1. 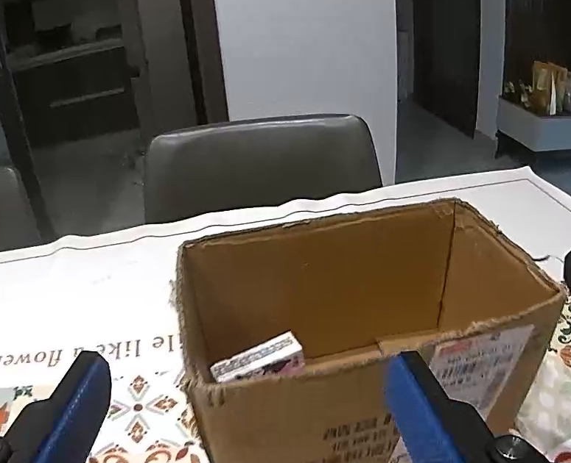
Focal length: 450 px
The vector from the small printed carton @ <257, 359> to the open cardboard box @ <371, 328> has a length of 120 mm.
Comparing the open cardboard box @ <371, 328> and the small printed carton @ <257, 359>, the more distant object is the open cardboard box.
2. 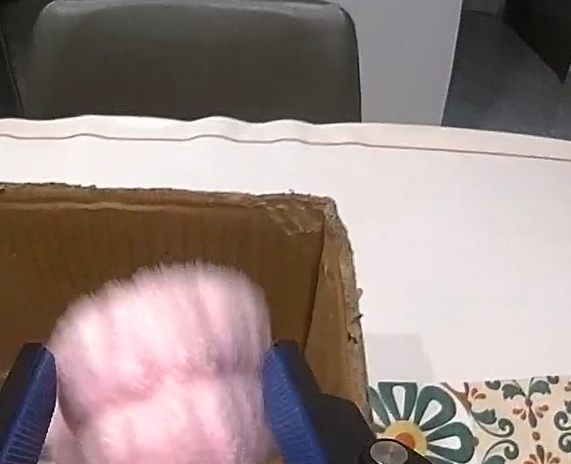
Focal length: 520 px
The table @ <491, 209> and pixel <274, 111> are 236 mm apart.
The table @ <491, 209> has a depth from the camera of 432 mm.
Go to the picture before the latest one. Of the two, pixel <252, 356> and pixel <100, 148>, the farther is pixel <100, 148>.
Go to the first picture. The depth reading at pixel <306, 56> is 1353 mm.
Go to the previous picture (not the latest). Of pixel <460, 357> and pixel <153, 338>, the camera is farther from pixel <153, 338>.
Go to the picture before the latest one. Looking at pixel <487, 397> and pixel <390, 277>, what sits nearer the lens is pixel <487, 397>.
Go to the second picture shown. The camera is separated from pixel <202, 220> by 190 mm.
